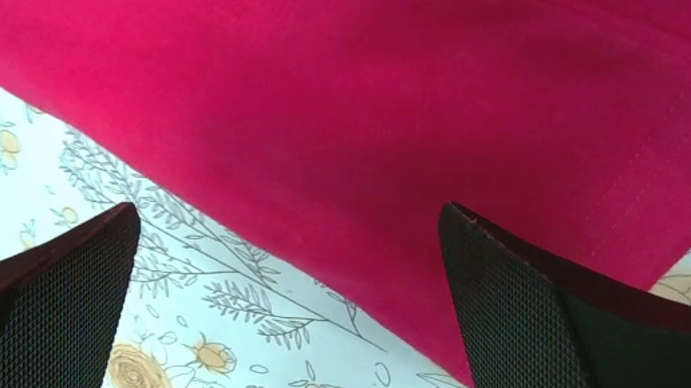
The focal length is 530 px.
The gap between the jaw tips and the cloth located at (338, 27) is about 0.058 metres.
